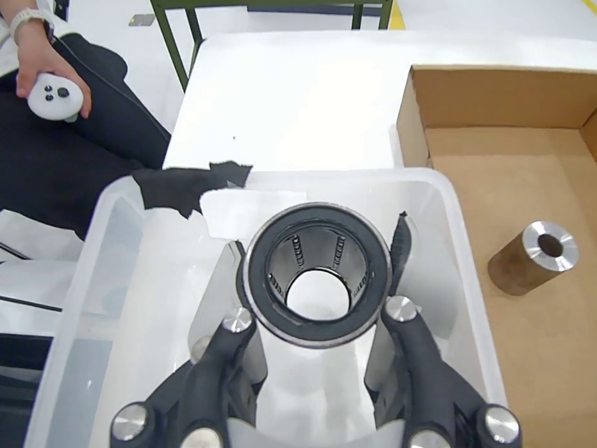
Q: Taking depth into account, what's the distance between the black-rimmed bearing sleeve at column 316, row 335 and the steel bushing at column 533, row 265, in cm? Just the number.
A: 17.0
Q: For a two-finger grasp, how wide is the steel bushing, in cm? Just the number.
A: 3.7
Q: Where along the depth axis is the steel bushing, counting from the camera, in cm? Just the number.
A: 19.7
